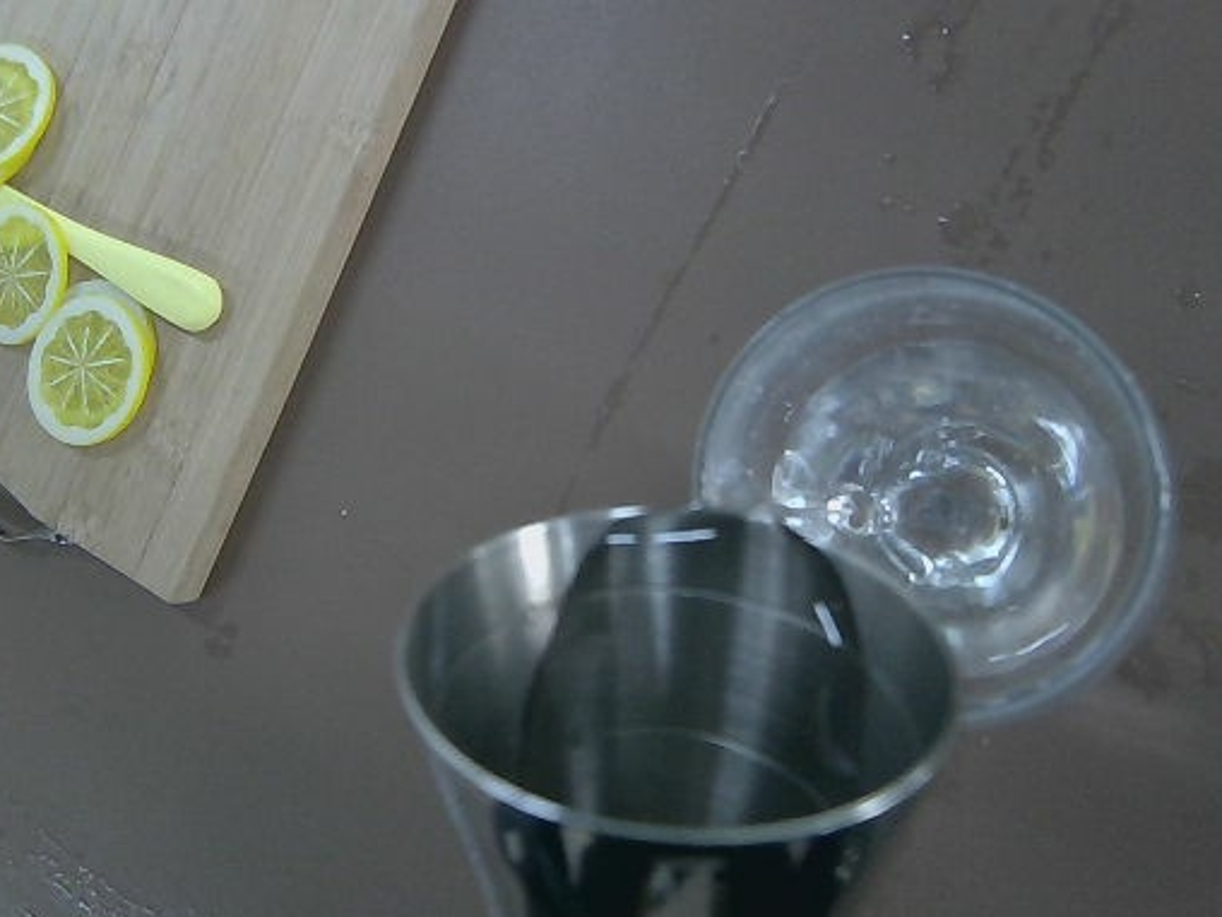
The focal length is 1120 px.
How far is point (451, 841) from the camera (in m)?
0.376
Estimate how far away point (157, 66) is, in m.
0.453
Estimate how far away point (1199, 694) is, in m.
0.304
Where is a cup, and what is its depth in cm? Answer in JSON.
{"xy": [681, 718], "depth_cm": 19.9}
